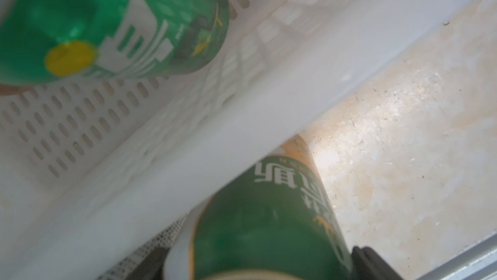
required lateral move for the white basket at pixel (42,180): left
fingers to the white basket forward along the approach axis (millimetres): 78
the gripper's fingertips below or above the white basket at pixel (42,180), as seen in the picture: below
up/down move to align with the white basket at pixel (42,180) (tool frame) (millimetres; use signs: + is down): 37
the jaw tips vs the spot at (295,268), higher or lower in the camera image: higher
